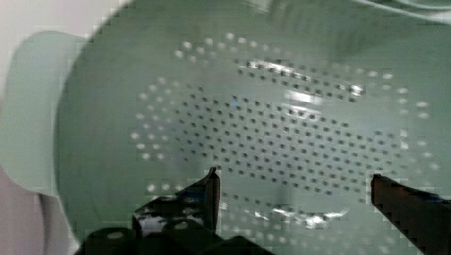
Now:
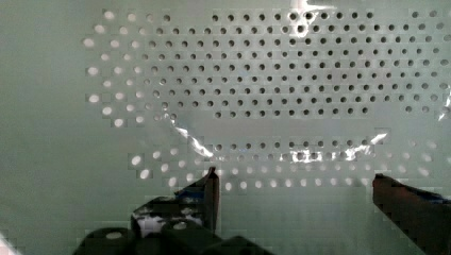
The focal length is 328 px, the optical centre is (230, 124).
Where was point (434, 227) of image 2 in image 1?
on the gripper
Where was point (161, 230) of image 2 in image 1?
on the gripper
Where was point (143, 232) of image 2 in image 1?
on the gripper
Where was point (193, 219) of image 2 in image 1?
on the gripper
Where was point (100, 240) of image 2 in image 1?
on the gripper
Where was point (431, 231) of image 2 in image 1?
on the gripper
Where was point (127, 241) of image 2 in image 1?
on the gripper
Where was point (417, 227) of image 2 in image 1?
on the gripper
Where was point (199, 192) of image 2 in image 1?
on the gripper
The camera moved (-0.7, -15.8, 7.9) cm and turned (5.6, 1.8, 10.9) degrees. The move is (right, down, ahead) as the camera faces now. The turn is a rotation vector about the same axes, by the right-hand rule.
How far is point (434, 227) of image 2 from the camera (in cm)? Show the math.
Match in image 1: it moves with the camera, so can't triangulate
Estimated depth ≈ 12.2 cm
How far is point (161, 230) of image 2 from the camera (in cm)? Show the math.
Match in image 1: it moves with the camera, so can't triangulate
Estimated depth ≈ 10.5 cm
